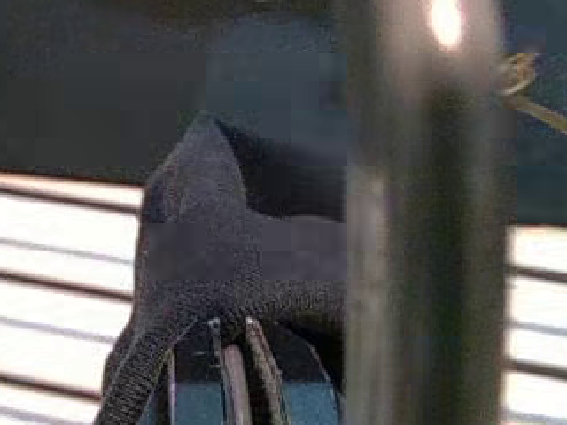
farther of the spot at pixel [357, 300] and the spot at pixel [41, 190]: The spot at pixel [41, 190].
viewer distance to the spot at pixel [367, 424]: 64 mm.
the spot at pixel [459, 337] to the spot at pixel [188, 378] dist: 33 mm.
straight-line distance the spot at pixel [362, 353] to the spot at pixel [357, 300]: 5 mm.
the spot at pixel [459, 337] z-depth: 62 mm.
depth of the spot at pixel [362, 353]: 64 mm.
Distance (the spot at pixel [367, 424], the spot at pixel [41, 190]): 868 mm.
